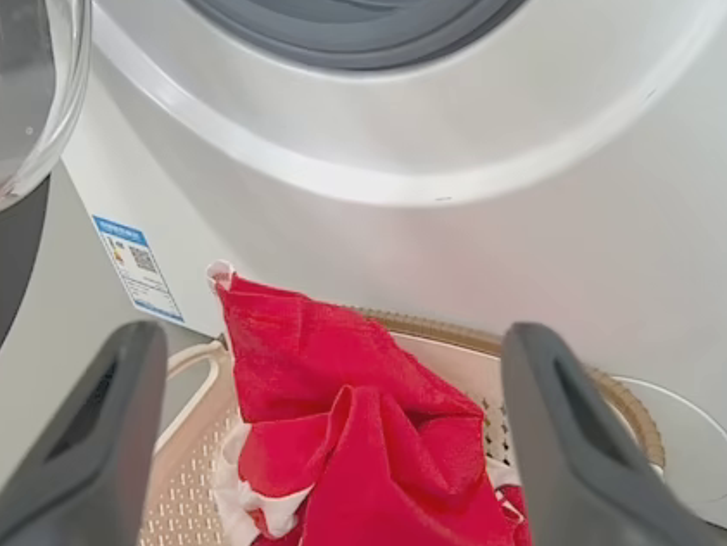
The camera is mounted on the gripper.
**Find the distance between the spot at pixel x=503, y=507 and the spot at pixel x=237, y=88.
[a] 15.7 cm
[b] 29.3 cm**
[b]

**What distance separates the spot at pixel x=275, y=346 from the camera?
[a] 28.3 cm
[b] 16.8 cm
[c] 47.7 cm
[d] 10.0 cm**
[c]

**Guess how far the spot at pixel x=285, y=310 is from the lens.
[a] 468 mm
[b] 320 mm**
[a]

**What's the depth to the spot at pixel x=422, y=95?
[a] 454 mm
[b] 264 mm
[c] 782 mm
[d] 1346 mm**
[a]

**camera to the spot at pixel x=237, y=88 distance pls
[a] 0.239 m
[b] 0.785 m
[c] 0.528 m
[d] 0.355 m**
[c]

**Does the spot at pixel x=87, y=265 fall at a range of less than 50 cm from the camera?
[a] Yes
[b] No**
[b]

